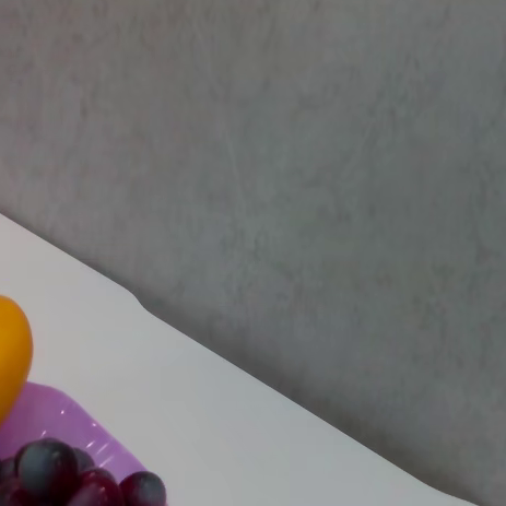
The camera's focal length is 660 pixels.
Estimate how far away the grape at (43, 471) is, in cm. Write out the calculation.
Real span ≈ 1.9 cm
Edges: (18, 471), (77, 471)
Span in the image = 77 - 18 = 59 px
Depth = focal length * real span / span in the image = 660 * 1.9 / 59 = 21.3 cm
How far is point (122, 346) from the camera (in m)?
0.570
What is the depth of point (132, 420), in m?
0.457
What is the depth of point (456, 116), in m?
0.576
